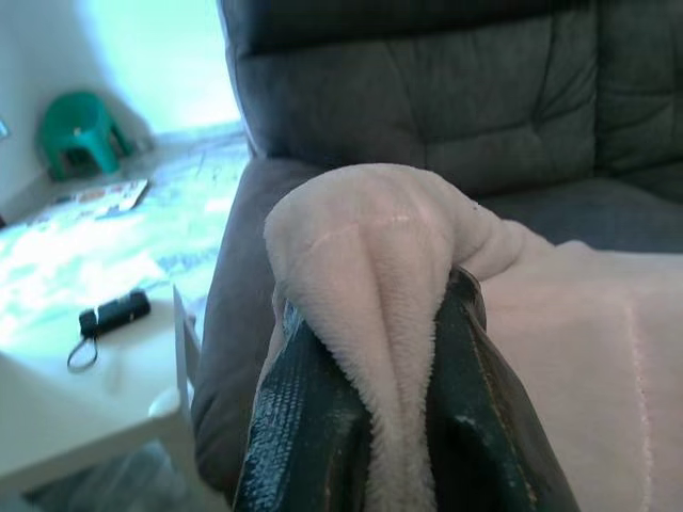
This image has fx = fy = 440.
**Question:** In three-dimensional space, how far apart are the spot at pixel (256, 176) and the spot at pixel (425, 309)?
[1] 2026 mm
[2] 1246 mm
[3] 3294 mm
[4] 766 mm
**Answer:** [4]

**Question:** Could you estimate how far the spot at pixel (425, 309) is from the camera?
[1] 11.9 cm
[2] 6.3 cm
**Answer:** [2]

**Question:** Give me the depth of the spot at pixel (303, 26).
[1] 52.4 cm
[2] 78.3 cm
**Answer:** [2]

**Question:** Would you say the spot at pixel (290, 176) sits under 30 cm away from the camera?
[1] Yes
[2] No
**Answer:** [2]

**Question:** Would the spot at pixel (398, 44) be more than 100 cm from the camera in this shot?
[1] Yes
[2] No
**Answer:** [2]

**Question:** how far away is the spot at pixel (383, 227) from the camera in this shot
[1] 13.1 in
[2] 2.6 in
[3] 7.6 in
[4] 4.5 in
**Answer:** [2]

